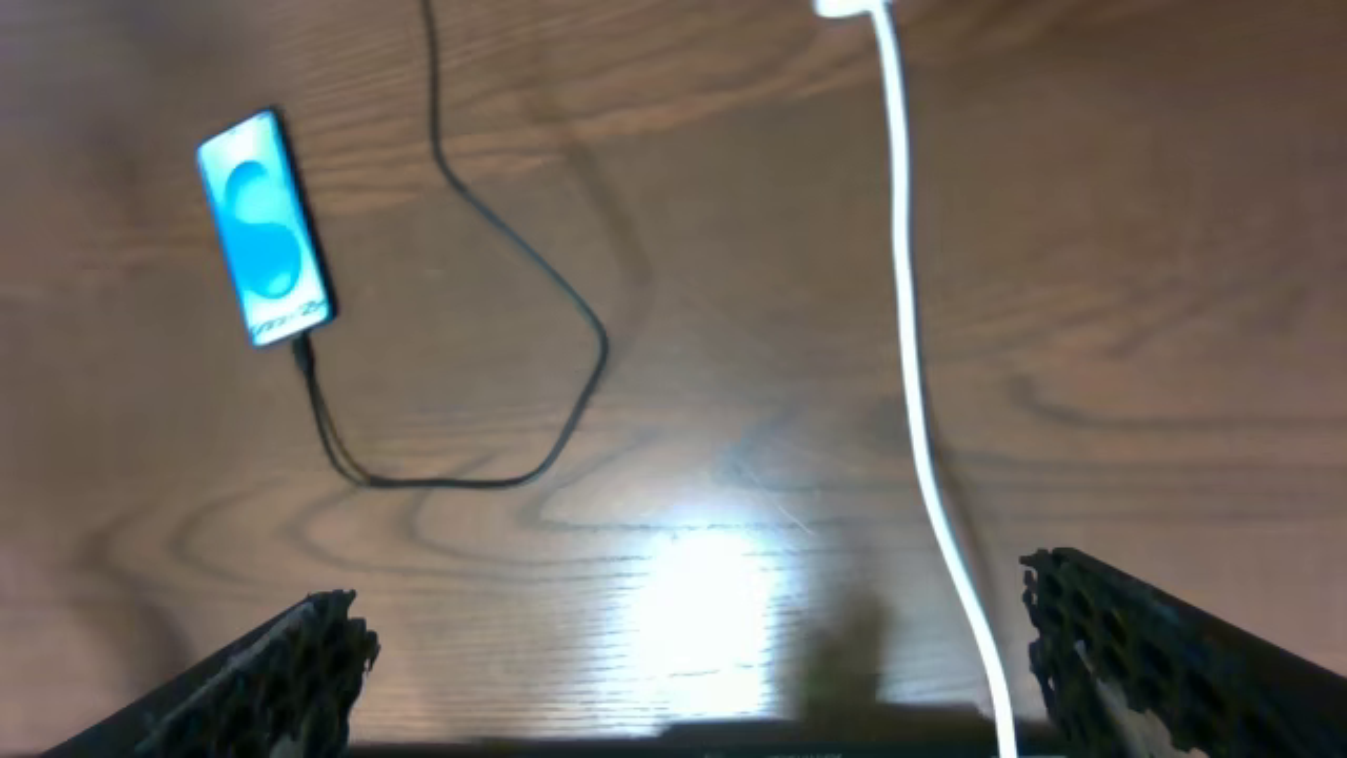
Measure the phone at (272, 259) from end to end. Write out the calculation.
Physical size ≈ 15.4 cm
Edge pixels: (234, 127), (295, 334)
Size in pixels = √((295 - 234)² + (334 - 127)²) = 216 px
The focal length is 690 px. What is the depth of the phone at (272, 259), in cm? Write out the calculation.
Distance from the camera = focal length · physical size / size in pixels = 690 · 15.4 / 216 = 49.2 cm
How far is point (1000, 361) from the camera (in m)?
0.380
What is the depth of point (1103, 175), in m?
0.362
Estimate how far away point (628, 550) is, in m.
0.442
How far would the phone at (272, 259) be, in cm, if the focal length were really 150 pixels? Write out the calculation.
Distance from the camera = focal length · physical size / size in pixels = 150 · 15.4 / 216 = 10.7 cm
